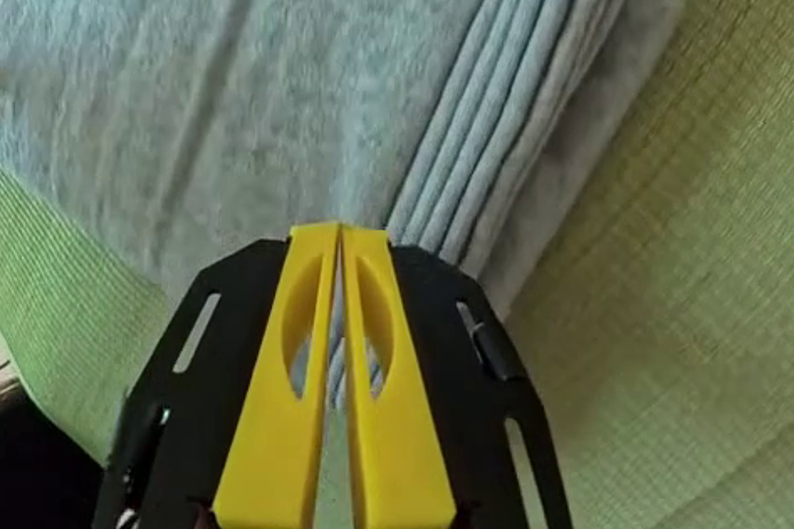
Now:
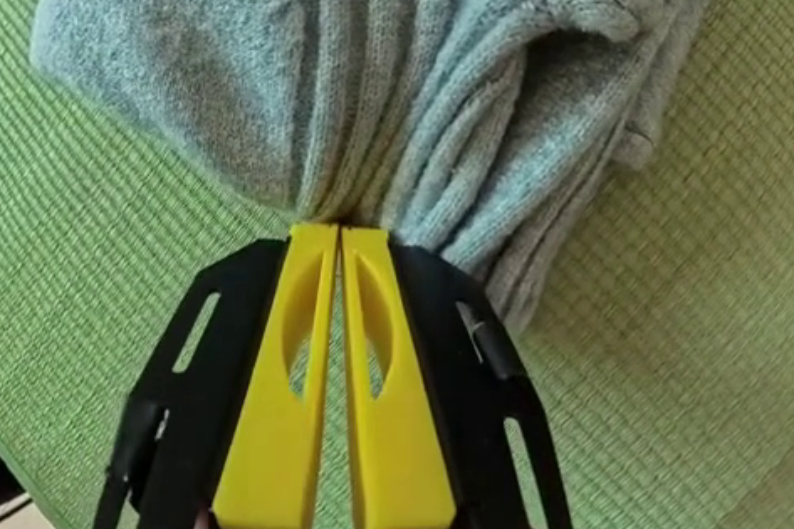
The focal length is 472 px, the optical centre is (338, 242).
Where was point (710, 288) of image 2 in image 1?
[584, 404]
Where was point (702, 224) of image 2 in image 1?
[577, 359]
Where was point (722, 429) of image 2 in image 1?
[599, 496]
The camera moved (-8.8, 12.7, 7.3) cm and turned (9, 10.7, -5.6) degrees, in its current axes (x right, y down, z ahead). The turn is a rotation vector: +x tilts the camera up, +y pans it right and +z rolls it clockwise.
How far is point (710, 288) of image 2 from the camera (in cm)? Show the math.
In image 1: (584, 404)
Lens distortion: too large to triangulate
Depth ≈ 18.3 cm
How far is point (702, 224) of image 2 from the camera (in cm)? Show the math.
In image 1: (577, 359)
Lens distortion: too large to triangulate
Depth ≈ 18.3 cm
